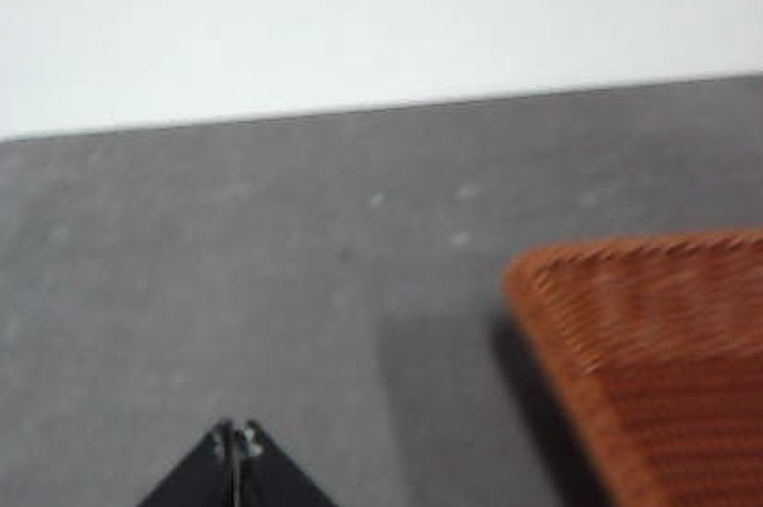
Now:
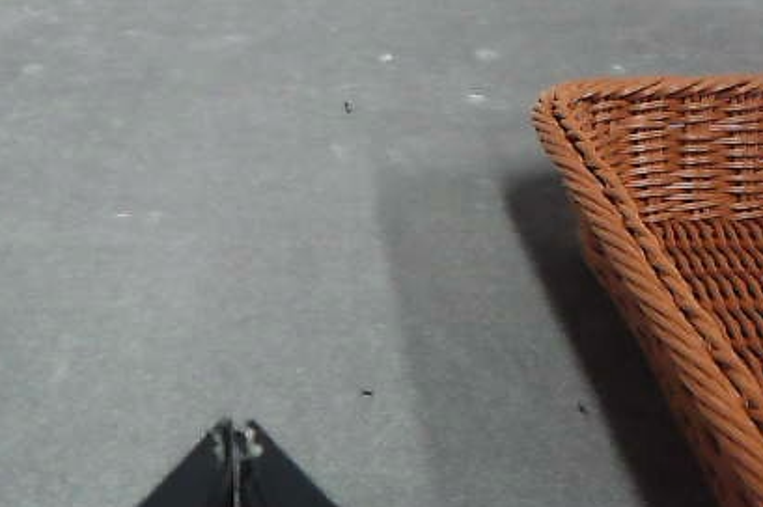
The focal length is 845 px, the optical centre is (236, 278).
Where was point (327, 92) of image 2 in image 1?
[326, 240]
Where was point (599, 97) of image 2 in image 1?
[563, 262]
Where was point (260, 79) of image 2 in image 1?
[265, 230]
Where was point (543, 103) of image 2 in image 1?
[513, 269]
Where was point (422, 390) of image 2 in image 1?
out of view
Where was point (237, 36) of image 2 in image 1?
[242, 185]
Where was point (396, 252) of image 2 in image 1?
[396, 404]
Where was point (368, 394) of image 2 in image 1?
out of view
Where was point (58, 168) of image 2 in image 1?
[91, 335]
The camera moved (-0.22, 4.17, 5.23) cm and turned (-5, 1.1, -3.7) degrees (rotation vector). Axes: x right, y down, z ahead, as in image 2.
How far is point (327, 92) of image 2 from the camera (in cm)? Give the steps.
In image 1: (326, 240)
Lens distortion: small
Without the rotation = (326, 240) rotated by (5, -1.1, 3.7) degrees = (315, 171)
Parallax in y = 171 - 92 = 79 px
Pixels from centre = 171 - 278 = -107 px
Depth = (focal length * move down - pixels from centre * move ahead) / parallax = (845 * 4.17 - (-107) * 5.23) / 79 = (3523.65 - (-559.61)) / 79 = 4083.26 / 79 = 51.7 cm
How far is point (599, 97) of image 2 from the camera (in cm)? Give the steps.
In image 1: (563, 262)
Lens distortion: small
Without the rotation = (563, 262) rotated by (5, -1.1, 3.7) degrees = (549, 209)
Parallax in y = 209 - 97 = 112 px
Pixels from centre = 209 - 278 = -69 px
Depth = (focal length * move down - pixels from centre * move ahead) / parallax = (845 * 4.17 - (-69) * 5.23) / 112 = (3523.65 - (-360.87)) / 112 = 3884.52 / 112 = 34.7 cm
